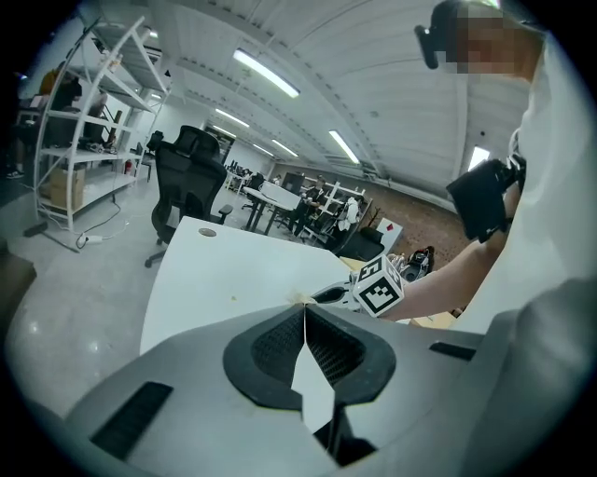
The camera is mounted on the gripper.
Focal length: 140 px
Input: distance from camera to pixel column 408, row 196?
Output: 3.18 meters.
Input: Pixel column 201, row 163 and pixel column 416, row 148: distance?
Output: 3.21 meters.
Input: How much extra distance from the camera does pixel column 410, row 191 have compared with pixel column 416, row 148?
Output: 1.02 meters.
